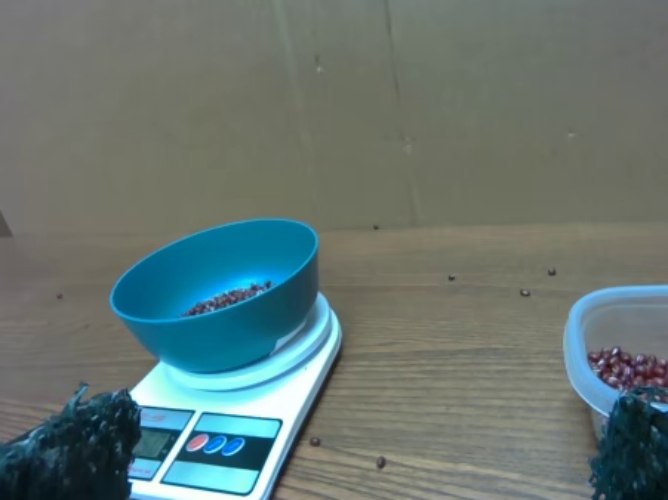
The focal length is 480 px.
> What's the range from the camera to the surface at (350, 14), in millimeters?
Approx. 554 millimeters
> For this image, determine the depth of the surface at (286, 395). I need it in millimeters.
Approx. 360 millimeters
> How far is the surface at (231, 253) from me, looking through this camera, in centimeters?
Approx. 47.8 centimeters
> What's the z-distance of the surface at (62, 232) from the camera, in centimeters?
Approx. 91.6 centimeters
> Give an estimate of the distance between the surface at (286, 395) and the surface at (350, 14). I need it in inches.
Approx. 17.0 inches
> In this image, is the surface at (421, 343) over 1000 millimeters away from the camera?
Nope
